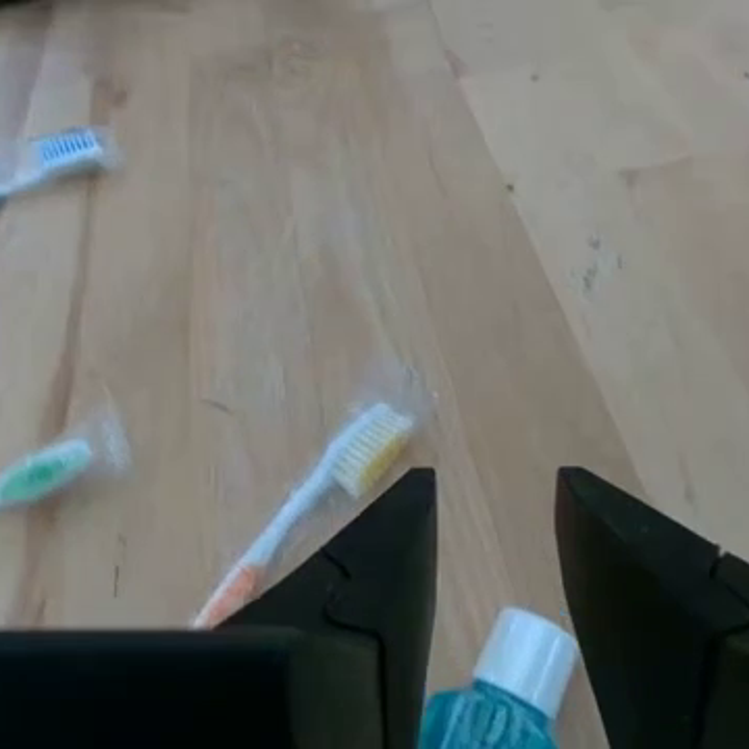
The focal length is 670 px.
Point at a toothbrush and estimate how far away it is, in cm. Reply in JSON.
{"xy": [365, 450], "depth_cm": 21.6}
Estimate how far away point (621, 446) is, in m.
0.215
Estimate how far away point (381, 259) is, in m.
0.275
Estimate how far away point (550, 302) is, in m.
0.252
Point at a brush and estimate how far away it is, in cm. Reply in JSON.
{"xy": [44, 471], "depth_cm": 21.9}
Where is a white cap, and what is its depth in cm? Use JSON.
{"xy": [531, 654], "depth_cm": 16.2}
